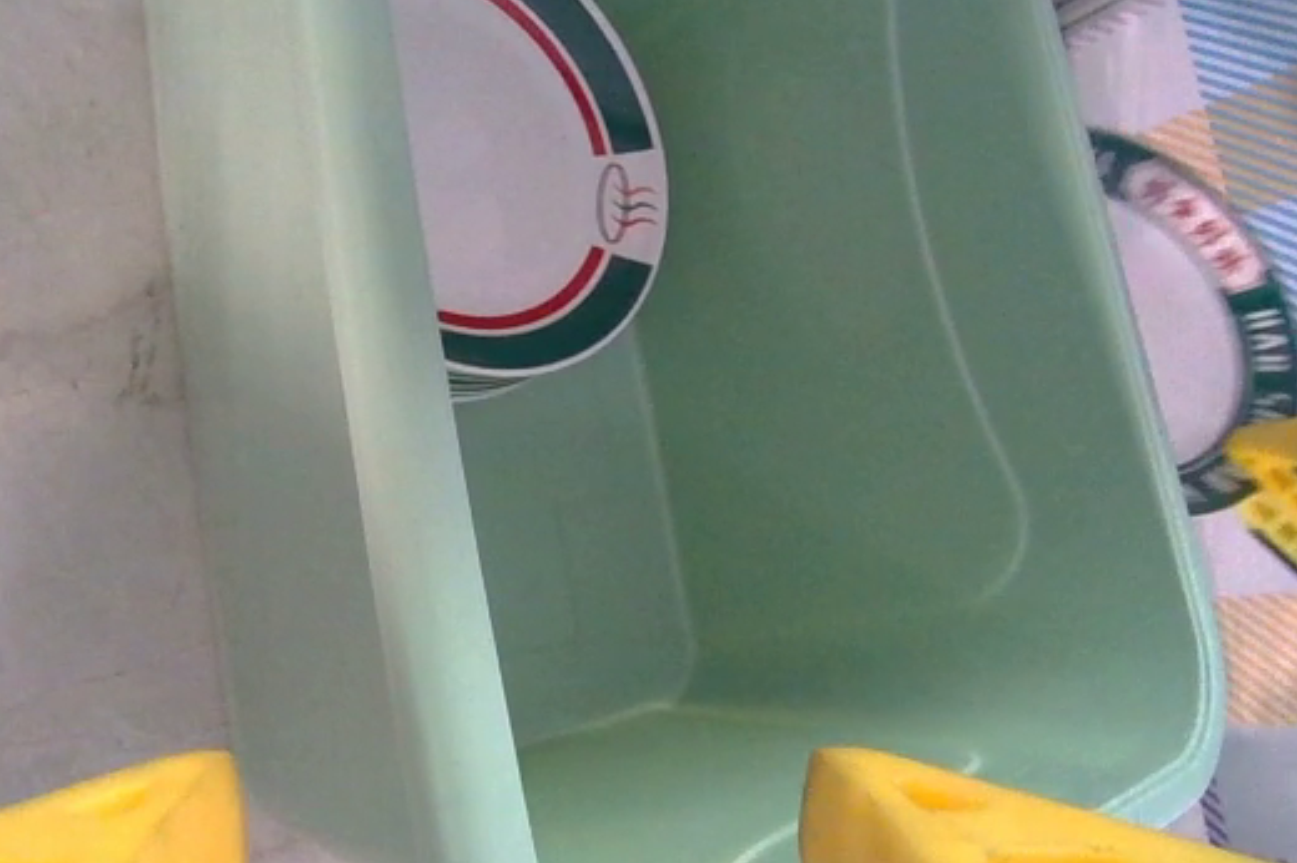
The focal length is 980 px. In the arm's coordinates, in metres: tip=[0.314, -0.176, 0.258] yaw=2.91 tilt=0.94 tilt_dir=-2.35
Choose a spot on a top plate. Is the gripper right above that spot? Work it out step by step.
Top plate: pixel (532, 123)
Going straight down, the gripper lands at: (45, 765)
Gap right in the image ≈ 0.137 m
Gap up in the image ≈ 0.236 m
Image right, in the arm's axes = (cos(yaw), sin(yaw)) = (cos(2.91), sin(2.91)) = (-0.973, 0.230)
Image up, in the arm's axes = (-sin(yaw), cos(yaw)) = (-0.230, -0.973)
Move = gap right × image right + gap up × image up = 0.137 × (-0.973, 0.230) + 0.236 × (-0.230, -0.973) = (-0.188, -0.198) m
Goal = tip + move = (0.314, -0.176) + (-0.188, -0.198) = (0.126, -0.374) m
Length of the move = √((-0.188)² + (-0.198)²) = 0.273 m
Lined up (within 0.02 m)? 0.273 ≥ 0.02, so no
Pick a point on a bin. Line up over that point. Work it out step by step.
Bin: pixel (554, 627)
Going straight down, the gripper lands at: (45, 765)
Gap right in the image ≈ 0.178 m
Gap up in the image ≈ 0.048 m
Image right, in the arm's axes = (cos(yaw), sin(yaw)) = (cos(2.91), sin(2.91)) = (-0.973, 0.230)
Image up, in the arm's axes = (-sin(yaw), cos(yaw)) = (-0.230, -0.973)
Move = gap right × image right + gap up × image up = 0.178 × (-0.973, 0.230) + 0.048 × (-0.230, -0.973) = (-0.184, -0.006) m
Goal = tip + move = (0.314, -0.176) + (-0.184, -0.006) = (0.130, -0.182) m
Length of the move = √((-0.184)² + (-0.006)²) = 0.184 m
Already lined up (within 0.02 m)? 0.184 ≥ 0.02, so no
